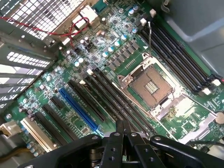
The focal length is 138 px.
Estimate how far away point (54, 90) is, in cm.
23.7
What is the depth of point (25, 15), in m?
0.145
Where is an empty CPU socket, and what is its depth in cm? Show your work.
Position in the image: (151, 85)
Opposite edges: (139, 74), (162, 100)
Size in the image = sqrt((162 - 139)^2 + (100 - 74)^2) = 35 px
True size ≈ 5.9 cm
Distance from the camera = focal length * true size / size in the image = 138 * 5.9 / 35 = 23.3 cm
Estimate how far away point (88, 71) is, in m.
0.219
